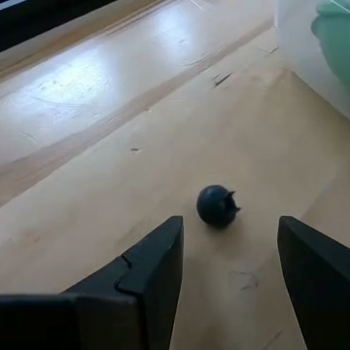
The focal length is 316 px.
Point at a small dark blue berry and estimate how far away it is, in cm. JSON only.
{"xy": [216, 206], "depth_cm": 11.9}
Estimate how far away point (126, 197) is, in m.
0.13
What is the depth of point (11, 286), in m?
0.11
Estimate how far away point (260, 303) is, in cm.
10.5
